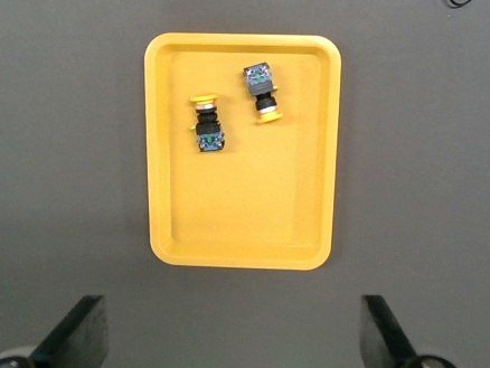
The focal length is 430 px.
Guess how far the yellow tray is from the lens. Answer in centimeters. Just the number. 66.0
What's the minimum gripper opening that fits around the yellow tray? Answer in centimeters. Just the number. 26.7
